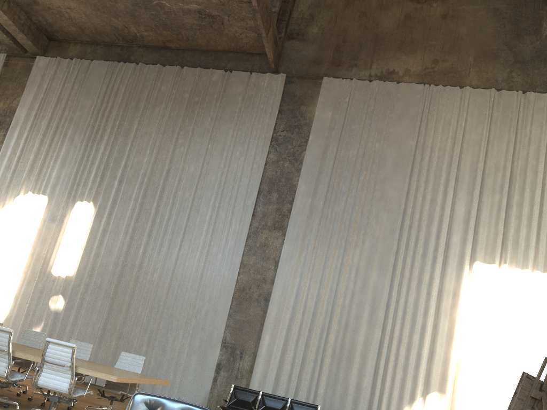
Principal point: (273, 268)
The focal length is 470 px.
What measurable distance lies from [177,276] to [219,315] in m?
1.47

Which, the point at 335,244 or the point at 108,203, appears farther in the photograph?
the point at 108,203

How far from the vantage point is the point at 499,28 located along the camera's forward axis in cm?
1154

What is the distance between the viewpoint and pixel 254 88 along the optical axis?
40.2ft

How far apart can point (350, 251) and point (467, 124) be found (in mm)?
4035

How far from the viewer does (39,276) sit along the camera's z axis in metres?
11.9

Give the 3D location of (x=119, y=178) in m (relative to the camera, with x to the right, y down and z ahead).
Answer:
(-4.00, -2.34, 12.24)

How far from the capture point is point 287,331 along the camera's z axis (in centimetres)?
1046

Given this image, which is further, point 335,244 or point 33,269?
point 33,269

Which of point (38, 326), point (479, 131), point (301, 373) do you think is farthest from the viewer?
point (38, 326)

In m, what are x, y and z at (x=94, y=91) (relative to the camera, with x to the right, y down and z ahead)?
(-5.03, -4.99, 13.19)

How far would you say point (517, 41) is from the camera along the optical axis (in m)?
11.4

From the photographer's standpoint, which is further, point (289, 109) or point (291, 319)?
point (289, 109)

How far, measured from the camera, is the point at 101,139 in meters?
12.7

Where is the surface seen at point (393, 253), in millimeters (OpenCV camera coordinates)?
(2675, -324, 10423)

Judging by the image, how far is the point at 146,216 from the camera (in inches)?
465

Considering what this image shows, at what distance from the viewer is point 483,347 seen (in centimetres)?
955

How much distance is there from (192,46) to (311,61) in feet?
11.1

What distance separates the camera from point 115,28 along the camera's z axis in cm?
1296

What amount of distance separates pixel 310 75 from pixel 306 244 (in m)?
4.65

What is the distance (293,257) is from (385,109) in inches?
168

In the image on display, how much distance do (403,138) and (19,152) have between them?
33.8ft

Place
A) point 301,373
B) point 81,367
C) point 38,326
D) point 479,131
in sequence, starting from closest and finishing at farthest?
point 81,367, point 301,373, point 479,131, point 38,326
